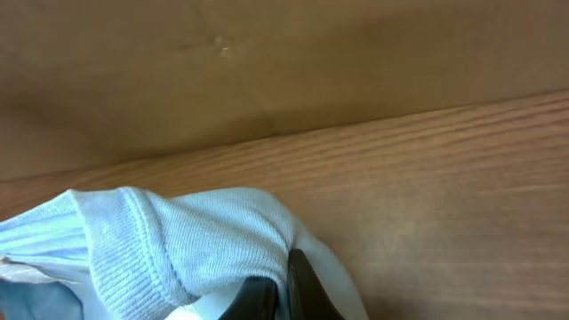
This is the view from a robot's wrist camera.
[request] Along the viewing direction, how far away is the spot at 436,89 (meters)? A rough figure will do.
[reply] Approximately 0.24 meters
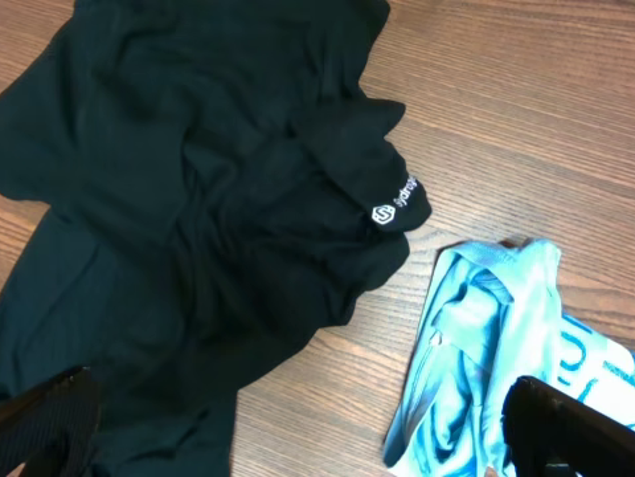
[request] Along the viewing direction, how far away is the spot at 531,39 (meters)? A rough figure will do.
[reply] Approximately 0.40 meters
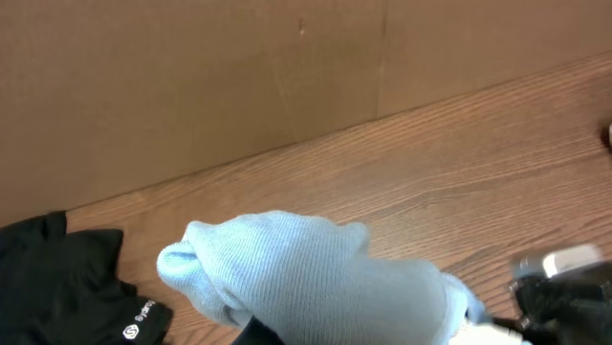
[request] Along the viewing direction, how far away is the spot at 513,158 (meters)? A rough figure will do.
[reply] Approximately 0.48 meters
